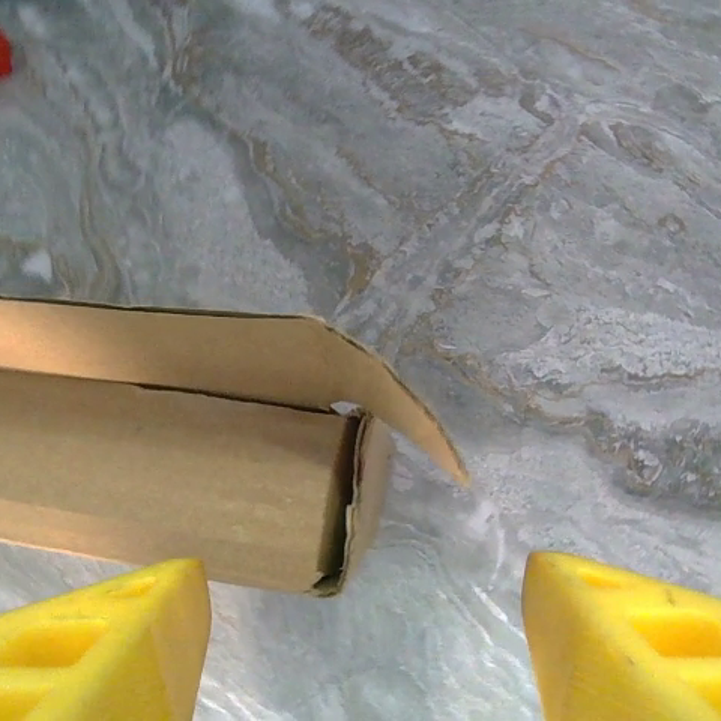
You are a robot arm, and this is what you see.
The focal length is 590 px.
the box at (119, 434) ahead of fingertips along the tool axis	0.070 metres
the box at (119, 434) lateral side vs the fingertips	left
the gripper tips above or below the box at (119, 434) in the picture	below
